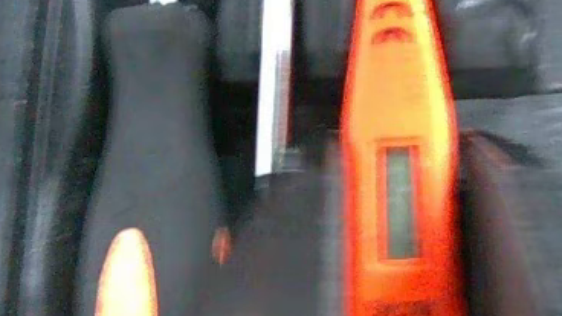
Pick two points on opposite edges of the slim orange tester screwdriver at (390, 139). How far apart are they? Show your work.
True size ≈ 1.7 cm
Edge pixels: (342, 139), (455, 139)
Apparent size = 455 − 342 = 113 px
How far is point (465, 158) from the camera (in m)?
0.092
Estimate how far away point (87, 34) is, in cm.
9.7
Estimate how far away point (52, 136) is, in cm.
9.2
